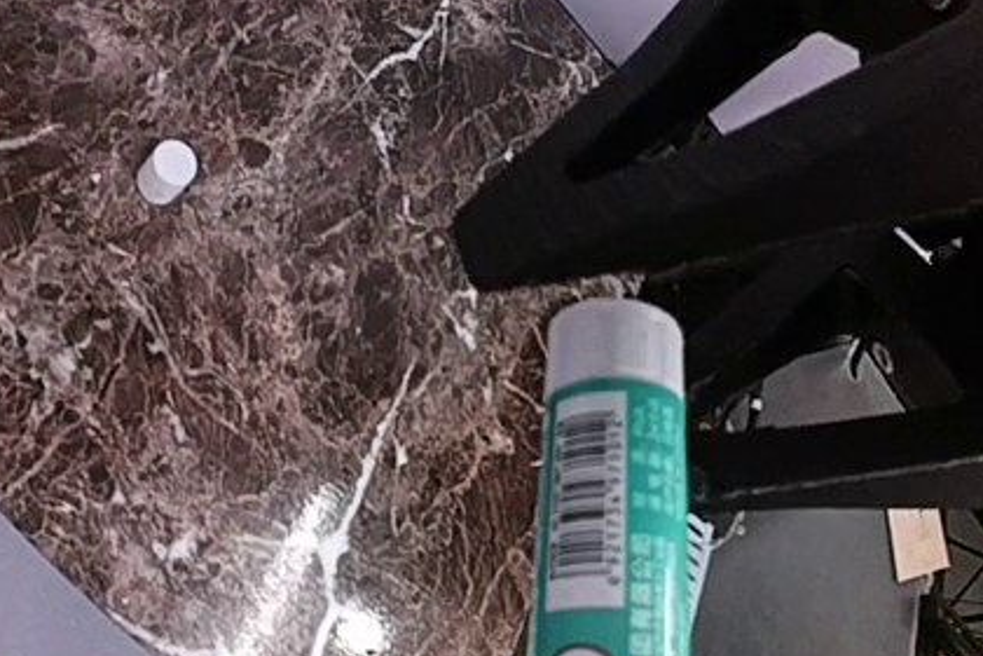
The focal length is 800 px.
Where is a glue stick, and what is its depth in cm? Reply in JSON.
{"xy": [607, 643], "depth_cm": 8.1}
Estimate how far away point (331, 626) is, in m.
0.298
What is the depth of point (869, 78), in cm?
7.6
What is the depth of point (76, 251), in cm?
26.3
